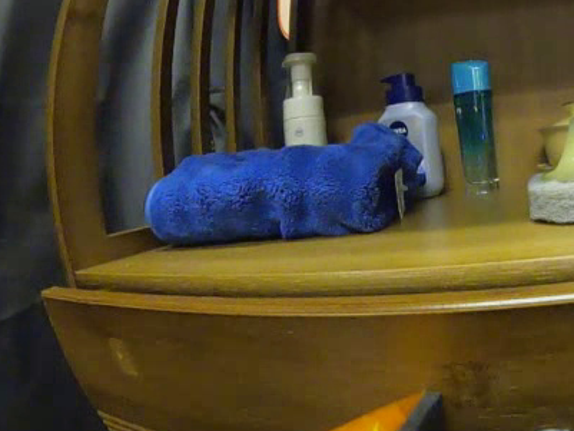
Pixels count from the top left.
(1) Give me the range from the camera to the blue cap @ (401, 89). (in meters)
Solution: 0.466 m.
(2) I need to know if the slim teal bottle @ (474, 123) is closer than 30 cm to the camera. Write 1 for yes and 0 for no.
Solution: 0
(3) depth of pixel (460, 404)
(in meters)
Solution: 0.151 m.
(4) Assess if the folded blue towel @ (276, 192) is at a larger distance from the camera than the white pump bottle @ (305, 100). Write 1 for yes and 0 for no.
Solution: 0
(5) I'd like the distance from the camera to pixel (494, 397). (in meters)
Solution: 0.144 m.
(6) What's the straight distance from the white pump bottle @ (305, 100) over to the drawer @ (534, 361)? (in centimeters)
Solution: 43.2 cm.
